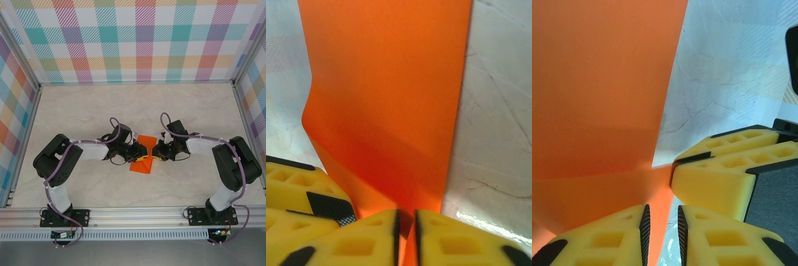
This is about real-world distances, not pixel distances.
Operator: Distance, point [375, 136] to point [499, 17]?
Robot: around 7.6 centimeters
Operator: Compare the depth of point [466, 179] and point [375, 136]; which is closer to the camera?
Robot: point [466, 179]
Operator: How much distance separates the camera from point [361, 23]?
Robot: around 9.7 centimeters
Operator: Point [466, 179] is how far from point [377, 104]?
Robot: around 5.1 centimeters
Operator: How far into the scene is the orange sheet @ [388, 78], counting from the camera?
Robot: around 9.8 centimeters
